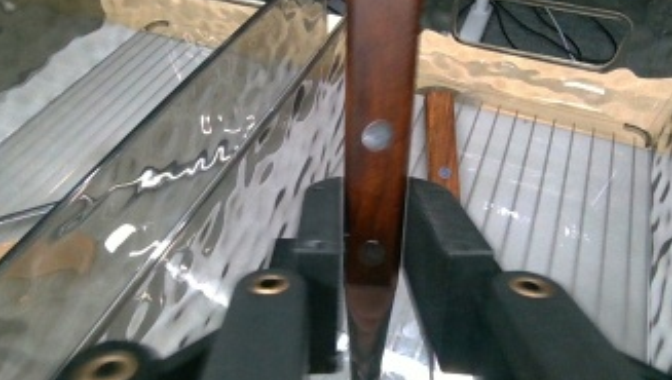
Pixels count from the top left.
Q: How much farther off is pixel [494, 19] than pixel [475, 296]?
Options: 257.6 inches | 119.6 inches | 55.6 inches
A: 55.6 inches
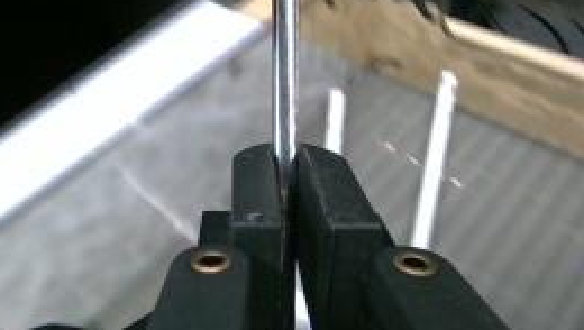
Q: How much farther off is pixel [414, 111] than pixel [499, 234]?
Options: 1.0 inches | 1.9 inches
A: 1.9 inches
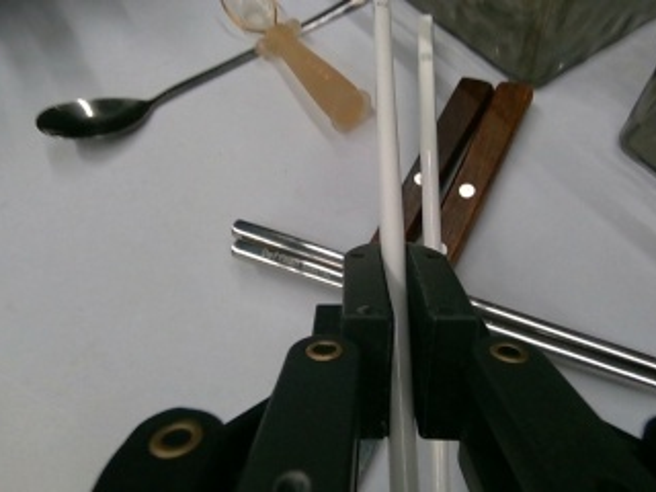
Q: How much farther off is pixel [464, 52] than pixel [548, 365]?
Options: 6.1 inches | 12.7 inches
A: 6.1 inches
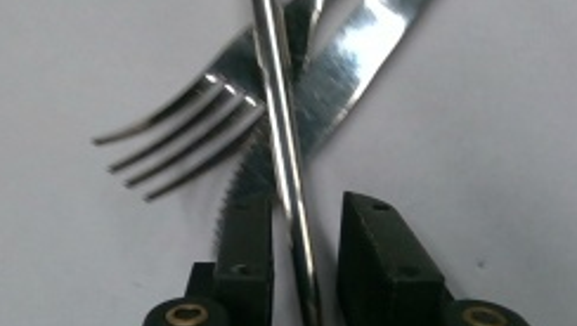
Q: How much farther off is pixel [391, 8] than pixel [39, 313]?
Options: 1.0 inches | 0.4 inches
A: 1.0 inches
